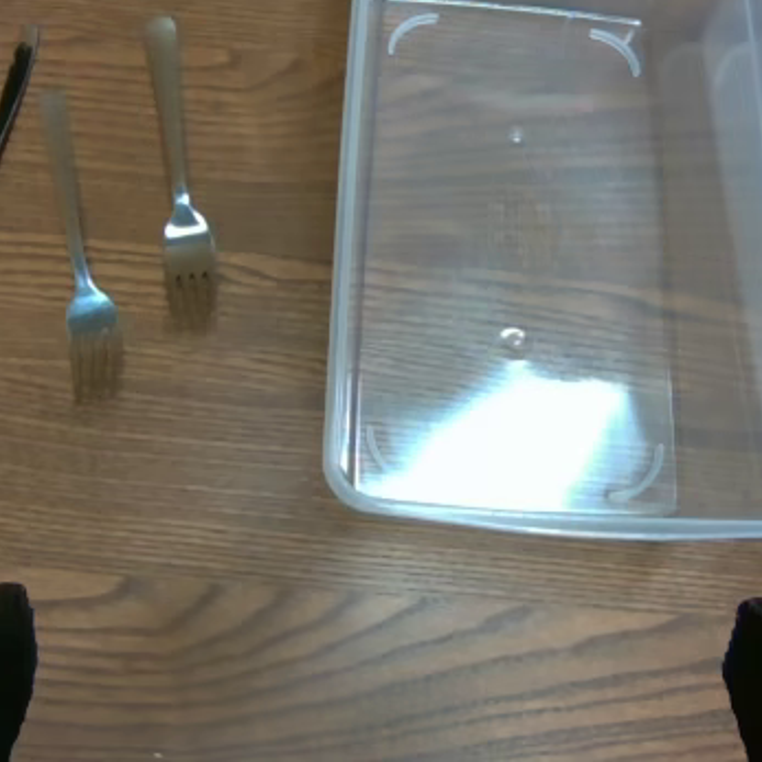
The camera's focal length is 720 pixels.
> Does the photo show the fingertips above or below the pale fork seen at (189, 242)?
below
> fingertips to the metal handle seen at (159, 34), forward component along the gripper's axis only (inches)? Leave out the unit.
14.4
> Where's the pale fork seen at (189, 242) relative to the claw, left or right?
left
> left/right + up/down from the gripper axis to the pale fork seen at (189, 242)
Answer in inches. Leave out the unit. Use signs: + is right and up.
(-3.8, -1.1)
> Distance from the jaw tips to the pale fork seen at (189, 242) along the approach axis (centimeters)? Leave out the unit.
27.8
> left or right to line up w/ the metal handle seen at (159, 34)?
left
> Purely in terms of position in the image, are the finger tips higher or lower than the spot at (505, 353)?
lower
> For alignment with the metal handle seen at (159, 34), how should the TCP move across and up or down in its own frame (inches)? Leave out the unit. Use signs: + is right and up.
(-4.9, 2.6)
